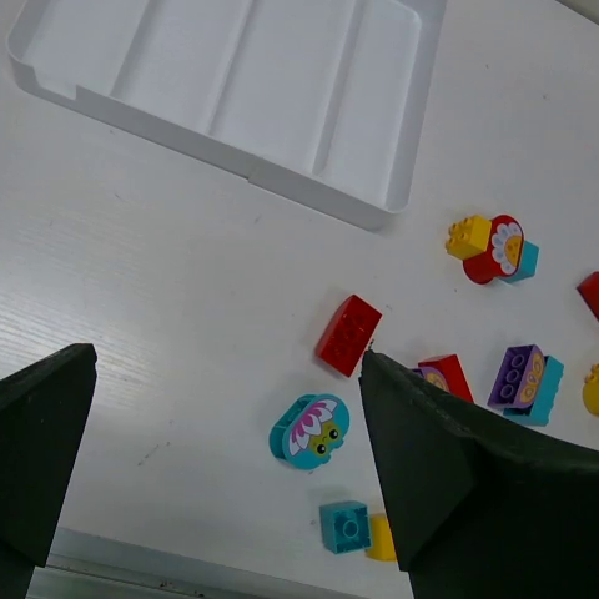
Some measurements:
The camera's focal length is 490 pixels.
Query: If a tool must reach the purple brick located at 521,373 from the side not facing the lego located at 342,521, is that left or right, from the camera's view?
Result: right
Query: Starting at the lego located at 342,521 in the picture, which direction, right or left, leads horizontally to the small teal brick located at 537,414?
Result: right
Query: To centre the small teal brick located at 537,414, which direction would be counterproductive to pan, right or left?
Result: left
